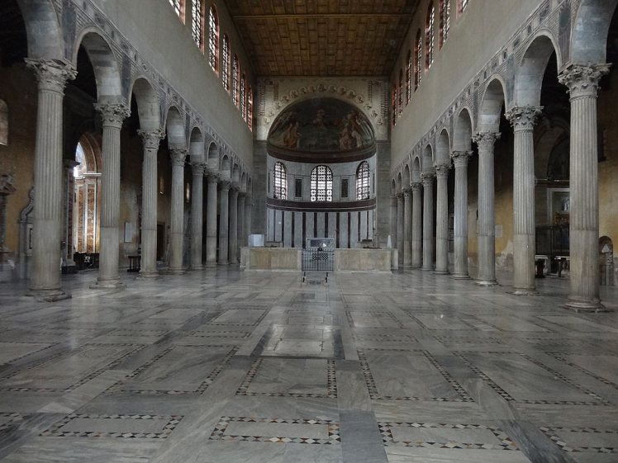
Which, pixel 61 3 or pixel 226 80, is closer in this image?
pixel 61 3

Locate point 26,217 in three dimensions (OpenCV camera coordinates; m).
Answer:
(-10.08, -0.50, 17.08)

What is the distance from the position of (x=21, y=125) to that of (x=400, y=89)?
25.5 meters

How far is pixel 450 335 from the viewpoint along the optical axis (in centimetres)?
742

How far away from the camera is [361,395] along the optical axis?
14.5 ft

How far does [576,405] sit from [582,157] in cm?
787

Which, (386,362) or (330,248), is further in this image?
(330,248)

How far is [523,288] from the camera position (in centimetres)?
1332

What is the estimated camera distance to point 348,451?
10.8 feet

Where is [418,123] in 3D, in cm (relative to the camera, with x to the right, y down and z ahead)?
(635, -628, 2775)

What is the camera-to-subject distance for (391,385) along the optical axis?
4.75m

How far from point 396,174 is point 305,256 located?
1165 cm

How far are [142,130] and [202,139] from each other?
6.71 m

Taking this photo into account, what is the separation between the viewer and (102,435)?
11.4ft

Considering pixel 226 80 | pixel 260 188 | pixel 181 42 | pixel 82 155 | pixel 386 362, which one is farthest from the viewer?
pixel 260 188

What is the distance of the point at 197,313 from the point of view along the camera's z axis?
947 cm

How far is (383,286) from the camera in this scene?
53.4 ft

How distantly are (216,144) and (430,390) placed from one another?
80.0ft

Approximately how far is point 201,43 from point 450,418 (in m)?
23.7

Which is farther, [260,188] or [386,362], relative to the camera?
[260,188]

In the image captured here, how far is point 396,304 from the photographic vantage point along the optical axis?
11.2m

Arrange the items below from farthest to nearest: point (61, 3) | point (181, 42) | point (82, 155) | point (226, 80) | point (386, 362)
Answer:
point (226, 80) > point (82, 155) > point (181, 42) > point (61, 3) > point (386, 362)

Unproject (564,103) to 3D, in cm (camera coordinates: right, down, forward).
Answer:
(1066, -534, 1992)
